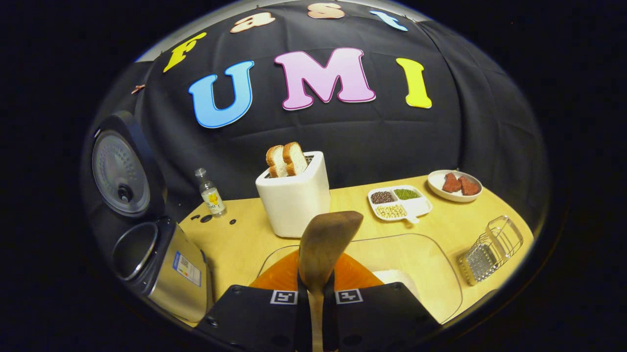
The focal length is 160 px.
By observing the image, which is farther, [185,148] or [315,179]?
[185,148]

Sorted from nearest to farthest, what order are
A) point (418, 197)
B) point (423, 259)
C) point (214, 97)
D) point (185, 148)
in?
point (423, 259) → point (418, 197) → point (214, 97) → point (185, 148)

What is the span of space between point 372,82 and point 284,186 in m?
0.562

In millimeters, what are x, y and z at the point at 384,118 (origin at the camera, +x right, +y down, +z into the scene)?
(274, -277, 535)

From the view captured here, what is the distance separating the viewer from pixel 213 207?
0.427 m

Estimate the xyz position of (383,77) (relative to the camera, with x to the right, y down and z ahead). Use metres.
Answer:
(0.281, -0.471, 0.465)

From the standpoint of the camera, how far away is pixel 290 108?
0.500 metres

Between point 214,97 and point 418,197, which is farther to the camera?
point 214,97

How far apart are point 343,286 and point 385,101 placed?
663mm

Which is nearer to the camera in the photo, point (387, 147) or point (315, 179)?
point (315, 179)

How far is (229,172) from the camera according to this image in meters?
0.575

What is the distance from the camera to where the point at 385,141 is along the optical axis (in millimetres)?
573

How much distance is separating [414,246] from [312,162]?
29.3cm

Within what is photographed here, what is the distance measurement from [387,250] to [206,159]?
70.0 cm

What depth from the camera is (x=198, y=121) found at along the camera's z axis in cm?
46.8

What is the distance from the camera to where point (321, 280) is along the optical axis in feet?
0.258

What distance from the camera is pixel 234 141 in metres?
0.530

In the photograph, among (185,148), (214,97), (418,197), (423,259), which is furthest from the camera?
(185,148)

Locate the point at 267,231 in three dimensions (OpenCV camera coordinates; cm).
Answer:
(-11.5, 14.4, 35.7)

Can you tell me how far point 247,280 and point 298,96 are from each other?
61.1cm

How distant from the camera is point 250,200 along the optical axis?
1.782ft

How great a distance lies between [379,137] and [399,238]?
0.450 meters

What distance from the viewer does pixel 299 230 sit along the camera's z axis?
1.006ft
